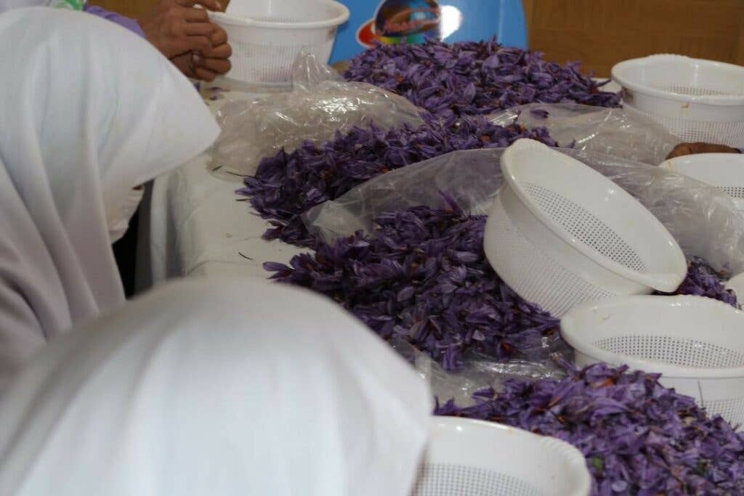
**Compute the real length of the perforated plastic strainer at column 575, row 234. (Unit: centimetres) Roughly is fine.**
23

**The clear plastic bag at column 304, row 116 is how far from the perforated plastic strainer at column 575, row 234, in centimetres? Roughly is fine.**
55

**How do the clear plastic bag at column 304, row 116 and the perforated plastic strainer at column 575, row 234 compare, which is closer to the camera?**
perforated plastic strainer

